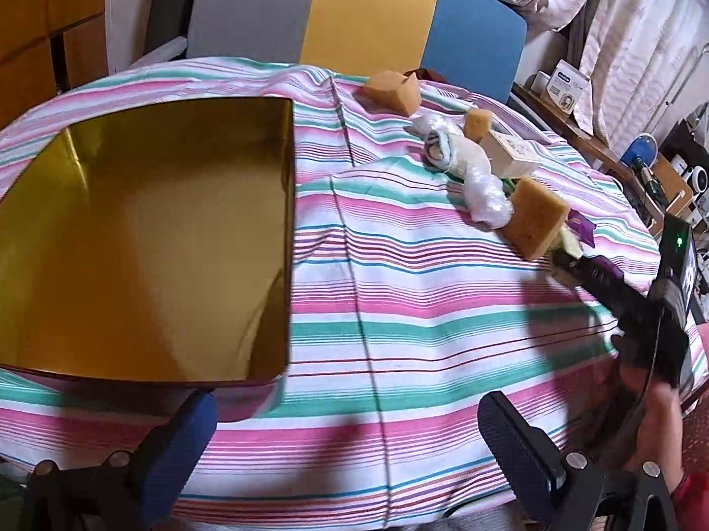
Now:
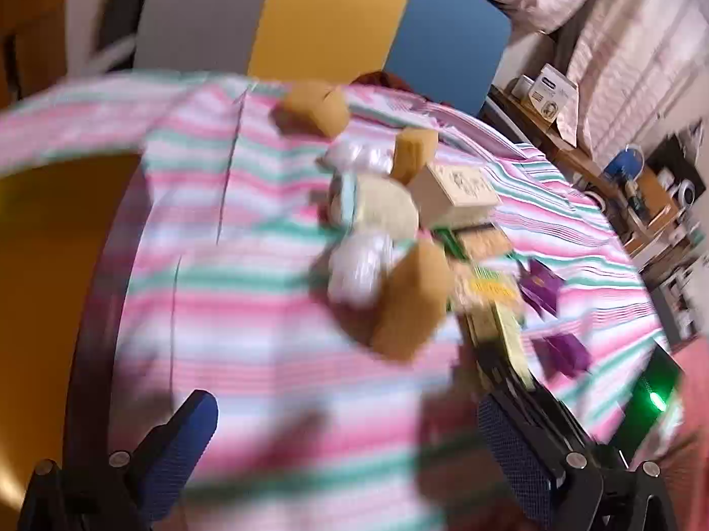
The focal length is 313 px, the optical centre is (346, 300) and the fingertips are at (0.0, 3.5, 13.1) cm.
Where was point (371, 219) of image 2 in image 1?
[461, 163]
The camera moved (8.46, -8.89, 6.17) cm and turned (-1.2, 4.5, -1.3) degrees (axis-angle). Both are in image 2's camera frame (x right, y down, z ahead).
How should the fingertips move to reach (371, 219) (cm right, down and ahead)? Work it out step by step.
Match in image 1: (461, 163)
Lens distortion: too large to triangulate
Depth ≈ 24.0 cm
Right of the camera ≈ 1.9 cm
Down from the camera ≈ -6.4 cm
Offset = (right, down, depth) - fingertips = (1.9, -6.4, 24.0) - (0.0, 3.5, 13.1) = (1.9, -9.9, 10.9) cm
If I closed now, would that point be between the fingertips? no
